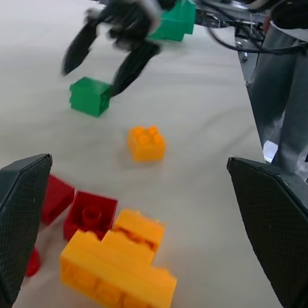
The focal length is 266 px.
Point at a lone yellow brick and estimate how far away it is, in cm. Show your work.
Position in the image: (146, 142)
Edges: (145, 127), (147, 162)
Apparent span = √((147 − 145)² + (162 − 127)²) = 35 px
Actual span ≈ 3.6 cm
Depth = focal length × actual span / apparent span = 266 × 3.6 / 35 = 27.4 cm
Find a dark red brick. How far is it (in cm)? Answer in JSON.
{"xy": [89, 214], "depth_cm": 18.8}
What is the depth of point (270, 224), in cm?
7.4
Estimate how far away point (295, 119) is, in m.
0.811
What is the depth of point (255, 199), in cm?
8.3
